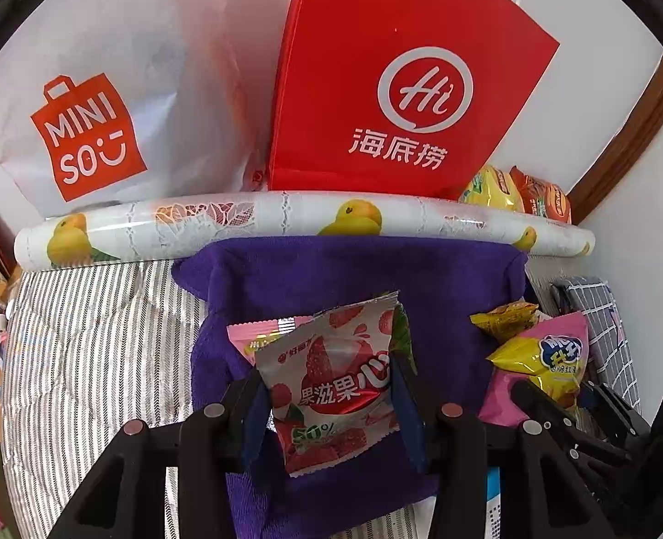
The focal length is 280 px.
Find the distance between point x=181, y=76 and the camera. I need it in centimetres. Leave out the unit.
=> 12.7
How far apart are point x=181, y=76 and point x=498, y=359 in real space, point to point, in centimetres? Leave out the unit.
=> 27.9
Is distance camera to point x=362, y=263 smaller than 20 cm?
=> No
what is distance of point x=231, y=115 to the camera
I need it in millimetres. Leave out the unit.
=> 195
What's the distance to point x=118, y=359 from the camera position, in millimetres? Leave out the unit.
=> 166
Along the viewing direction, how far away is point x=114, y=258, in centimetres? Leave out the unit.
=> 18.5
